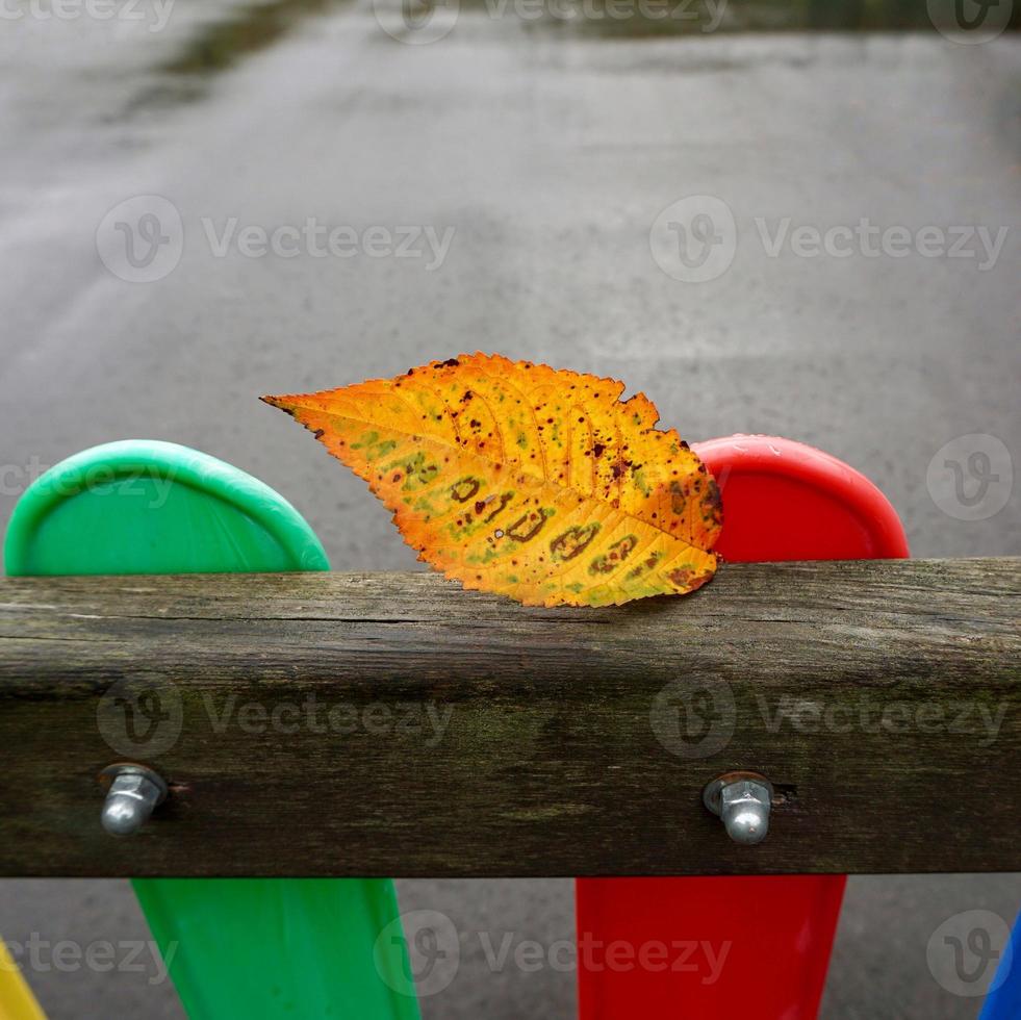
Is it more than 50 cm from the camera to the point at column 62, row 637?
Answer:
No
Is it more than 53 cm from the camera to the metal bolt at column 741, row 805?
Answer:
No
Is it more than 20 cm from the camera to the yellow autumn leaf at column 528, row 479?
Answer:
Yes
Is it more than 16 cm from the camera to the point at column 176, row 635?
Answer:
Yes
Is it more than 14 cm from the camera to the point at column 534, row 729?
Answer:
Yes
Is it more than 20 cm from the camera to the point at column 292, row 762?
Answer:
Yes
